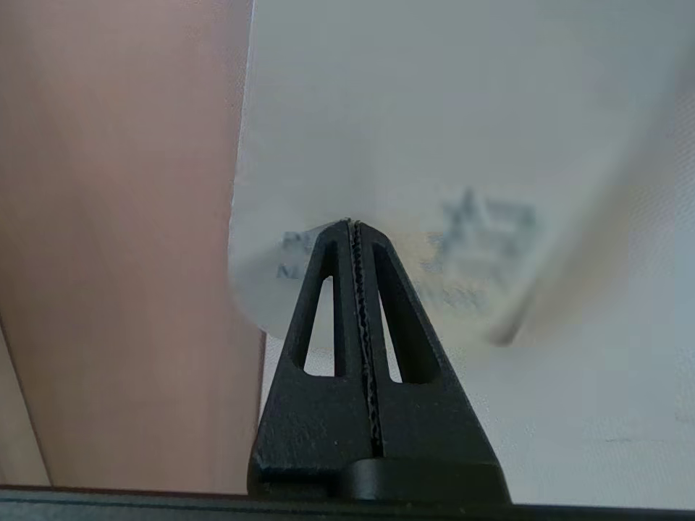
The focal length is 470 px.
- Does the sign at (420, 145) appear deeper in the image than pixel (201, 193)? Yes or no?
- no
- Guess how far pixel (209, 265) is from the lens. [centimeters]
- Approximately 29.5 cm.
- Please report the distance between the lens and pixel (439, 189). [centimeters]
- The camera is 16.7 cm from pixel (439, 189).
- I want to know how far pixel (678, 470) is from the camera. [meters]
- Approximately 0.189 m.
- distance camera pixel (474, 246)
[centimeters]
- Looks like 17.7 cm.
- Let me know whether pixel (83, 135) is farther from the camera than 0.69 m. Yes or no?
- no
